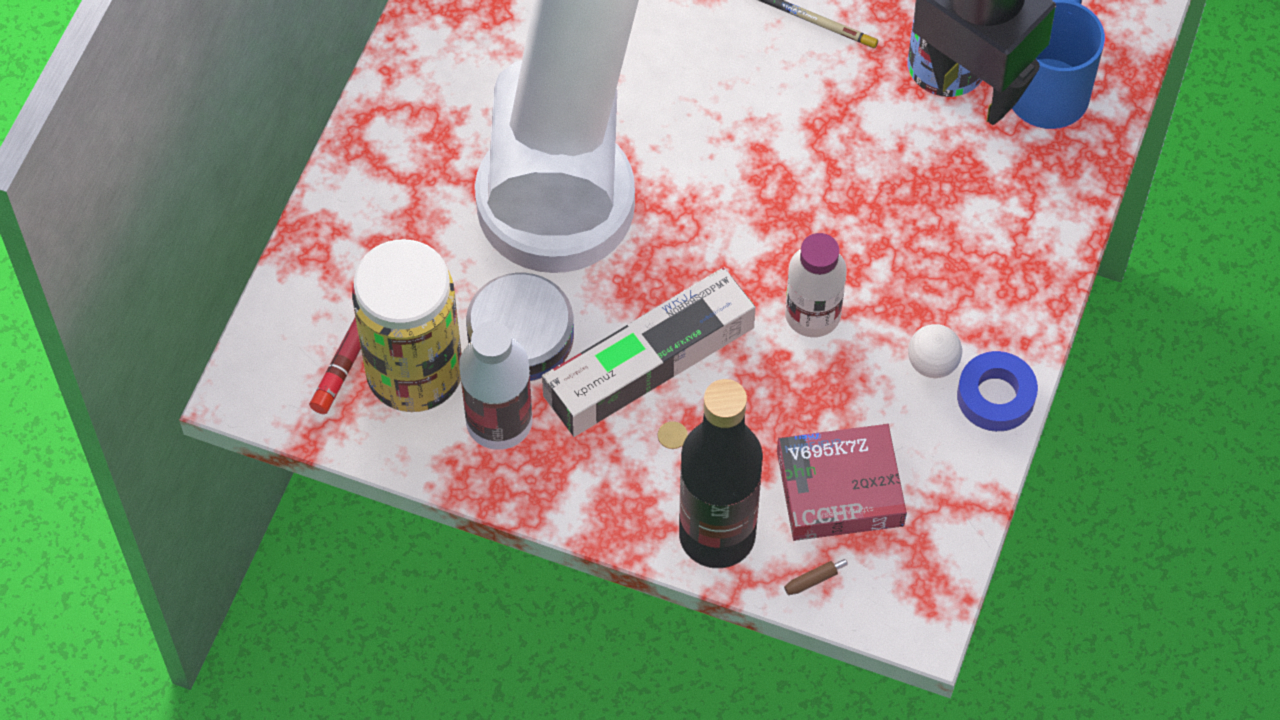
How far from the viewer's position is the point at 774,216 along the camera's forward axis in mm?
2404

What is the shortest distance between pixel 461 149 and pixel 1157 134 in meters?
0.77

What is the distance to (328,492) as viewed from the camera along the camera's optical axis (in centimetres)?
298.8

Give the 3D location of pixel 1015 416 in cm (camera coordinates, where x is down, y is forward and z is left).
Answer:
(4.4, 229.8, -29.4)

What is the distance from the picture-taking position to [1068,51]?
2453mm

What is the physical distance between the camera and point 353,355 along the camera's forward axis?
2.33 metres

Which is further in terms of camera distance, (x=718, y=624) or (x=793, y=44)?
(x=718, y=624)

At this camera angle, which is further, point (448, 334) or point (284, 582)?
point (284, 582)

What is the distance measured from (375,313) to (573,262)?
22.9 cm

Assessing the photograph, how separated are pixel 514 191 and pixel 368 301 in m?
0.16

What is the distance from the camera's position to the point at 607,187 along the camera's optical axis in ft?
7.50

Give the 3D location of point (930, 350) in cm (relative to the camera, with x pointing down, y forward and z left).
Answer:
(-0.7, 230.1, -22.7)

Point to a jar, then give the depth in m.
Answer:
(407, 325), 2.194 m

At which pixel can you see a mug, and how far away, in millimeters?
[1064,69], 2366 millimeters

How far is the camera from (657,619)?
2.92 m

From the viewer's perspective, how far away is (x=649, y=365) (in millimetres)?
2298

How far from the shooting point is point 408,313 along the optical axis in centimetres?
219.0

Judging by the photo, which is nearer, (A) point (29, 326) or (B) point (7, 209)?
(B) point (7, 209)

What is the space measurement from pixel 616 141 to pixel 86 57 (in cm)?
50.3
